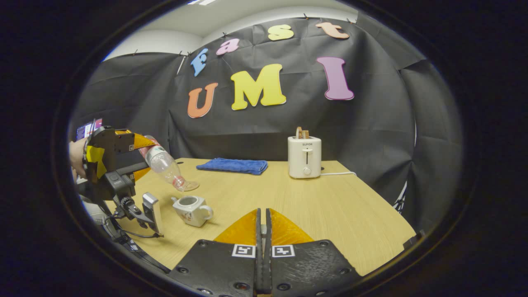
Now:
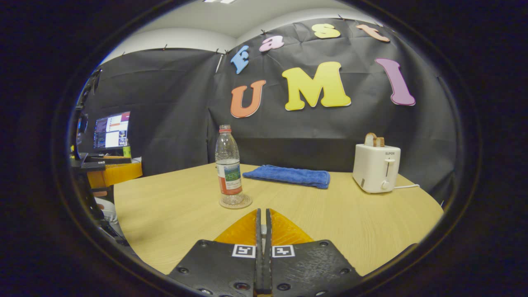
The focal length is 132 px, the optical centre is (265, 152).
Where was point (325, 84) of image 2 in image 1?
[265, 85]
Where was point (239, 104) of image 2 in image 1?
[194, 105]
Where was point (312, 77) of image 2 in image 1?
[255, 80]
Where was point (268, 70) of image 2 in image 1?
[220, 73]
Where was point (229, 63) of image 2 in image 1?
[189, 66]
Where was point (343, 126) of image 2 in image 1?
[278, 122]
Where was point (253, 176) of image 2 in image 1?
[204, 167]
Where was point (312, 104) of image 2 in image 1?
[253, 104]
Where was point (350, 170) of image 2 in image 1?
[286, 159]
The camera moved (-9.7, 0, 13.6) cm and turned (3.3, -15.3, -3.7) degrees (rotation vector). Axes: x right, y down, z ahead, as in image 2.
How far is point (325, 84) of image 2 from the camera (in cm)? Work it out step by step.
Match in image 1: (265, 85)
Lens distortion: too large to triangulate
Depth ≈ 54.5 cm
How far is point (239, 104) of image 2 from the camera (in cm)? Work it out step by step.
Match in image 1: (194, 105)
Lens distortion: too large to triangulate
Depth ≈ 92.9 cm
